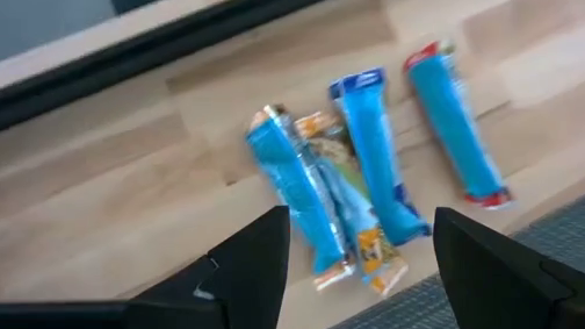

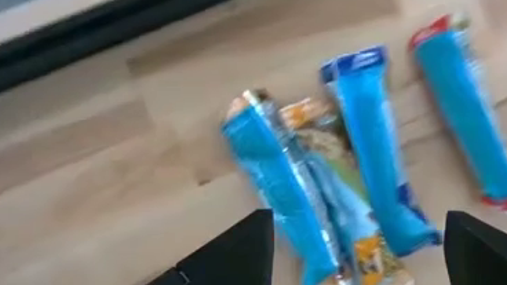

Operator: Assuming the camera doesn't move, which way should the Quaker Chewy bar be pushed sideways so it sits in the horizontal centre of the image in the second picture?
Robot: left
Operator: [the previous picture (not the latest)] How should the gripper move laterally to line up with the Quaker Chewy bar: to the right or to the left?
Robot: right
